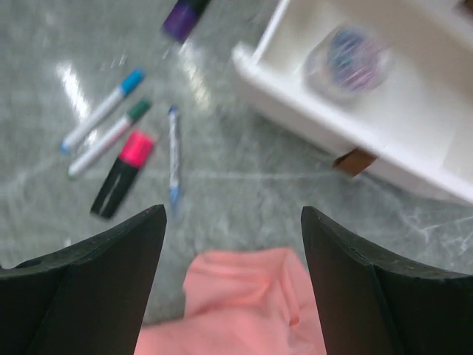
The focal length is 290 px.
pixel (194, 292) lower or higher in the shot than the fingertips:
lower
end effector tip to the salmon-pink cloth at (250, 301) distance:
24.0 centimeters
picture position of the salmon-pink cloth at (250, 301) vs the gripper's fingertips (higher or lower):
lower
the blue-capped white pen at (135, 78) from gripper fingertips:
24.8 centimeters
